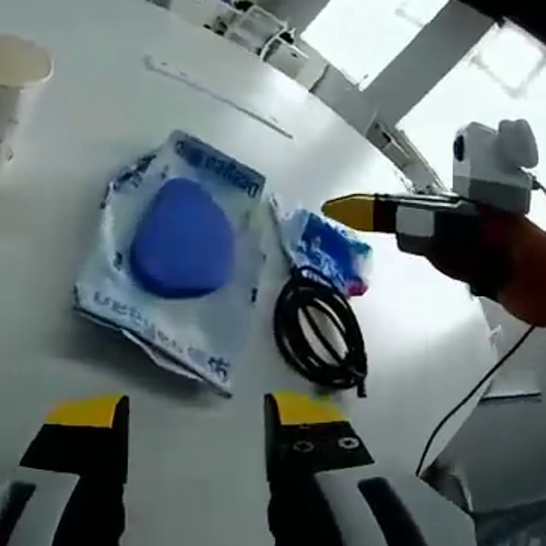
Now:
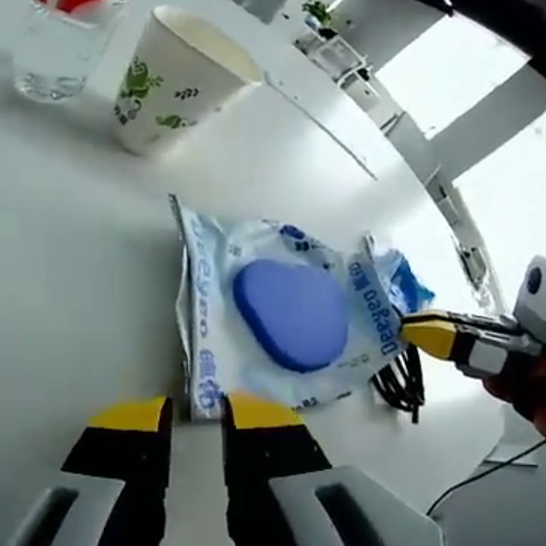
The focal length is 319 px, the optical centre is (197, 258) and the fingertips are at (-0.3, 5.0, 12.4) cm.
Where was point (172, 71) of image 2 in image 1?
out of view
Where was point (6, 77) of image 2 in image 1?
out of view
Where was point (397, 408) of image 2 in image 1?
[335, 388]
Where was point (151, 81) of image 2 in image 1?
out of view
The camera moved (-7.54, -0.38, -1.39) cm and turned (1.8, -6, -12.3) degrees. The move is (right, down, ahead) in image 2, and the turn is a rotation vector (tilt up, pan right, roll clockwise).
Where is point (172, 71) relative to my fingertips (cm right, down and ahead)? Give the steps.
Same point in image 1: out of view, so can't triangulate
Depth by eye: about 13.6 cm
Right of the camera: about -1.2 cm
Down from the camera: about -9.1 cm
From the fingertips = (right, down, depth) - fingertips = (-1.2, -9.1, 13.6) - (-0.3, 5.0, 12.4) = (-0.9, -14.1, 1.2) cm
Would the fingertips close on that exact spot? no
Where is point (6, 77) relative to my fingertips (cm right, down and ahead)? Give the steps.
Same point in image 1: out of view, so can't triangulate
Depth by eye: about 15.4 cm
Right of the camera: about -12.4 cm
Down from the camera: about -11.7 cm
From the fingertips = (right, down, depth) - fingertips = (-12.4, -11.7, 15.4) - (-0.3, 5.0, 12.4) = (-12.1, -16.7, 3.0) cm
Would the fingertips close on that exact spot? no
